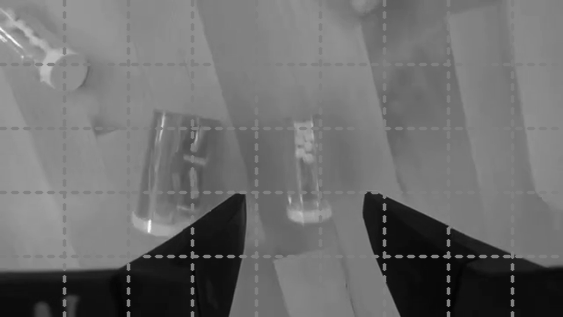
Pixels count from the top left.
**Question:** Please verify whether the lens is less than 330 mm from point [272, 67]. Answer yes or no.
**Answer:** Yes

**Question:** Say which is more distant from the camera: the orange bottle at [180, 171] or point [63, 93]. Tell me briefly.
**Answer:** point [63, 93]

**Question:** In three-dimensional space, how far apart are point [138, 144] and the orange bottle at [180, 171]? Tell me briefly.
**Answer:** Roughly 61 mm.

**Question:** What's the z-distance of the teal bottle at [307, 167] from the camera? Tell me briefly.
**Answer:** Approximately 187 mm.

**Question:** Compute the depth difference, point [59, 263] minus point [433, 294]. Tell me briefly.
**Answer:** Around 161 mm deeper.

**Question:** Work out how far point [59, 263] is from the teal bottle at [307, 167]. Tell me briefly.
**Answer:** About 216 mm, straight-line.

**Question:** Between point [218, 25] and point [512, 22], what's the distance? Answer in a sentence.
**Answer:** That's roughly 179 mm.

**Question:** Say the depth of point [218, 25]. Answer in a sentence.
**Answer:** Point [218, 25] sits about 182 mm away.

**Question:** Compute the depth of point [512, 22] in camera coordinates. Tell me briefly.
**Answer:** 167 mm.

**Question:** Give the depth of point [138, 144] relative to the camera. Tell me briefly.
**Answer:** 201 mm.

